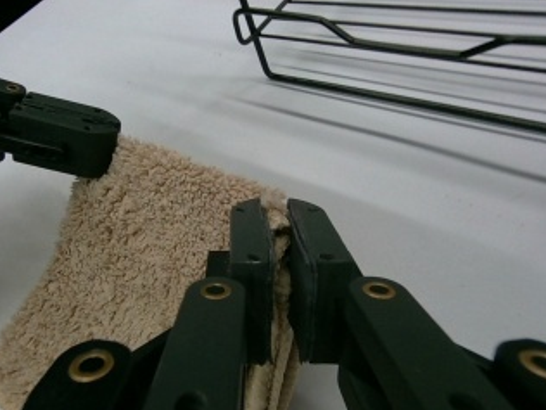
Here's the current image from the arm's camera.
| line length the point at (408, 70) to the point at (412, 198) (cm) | 9.2 |
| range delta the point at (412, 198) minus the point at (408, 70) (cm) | -4.9 |
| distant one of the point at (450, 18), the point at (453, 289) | point at (450, 18) |
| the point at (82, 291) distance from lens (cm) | 14.2 |
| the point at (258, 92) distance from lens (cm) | 24.9 |
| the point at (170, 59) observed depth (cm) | 30.7 |
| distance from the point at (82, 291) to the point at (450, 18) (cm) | 26.0 |
